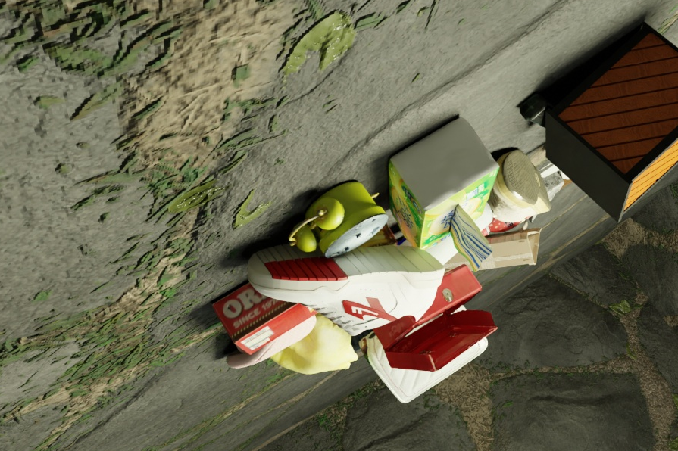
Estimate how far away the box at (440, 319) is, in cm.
111.2
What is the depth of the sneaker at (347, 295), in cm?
82.1
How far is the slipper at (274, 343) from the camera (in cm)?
104.5
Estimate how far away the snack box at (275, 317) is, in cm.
90.5
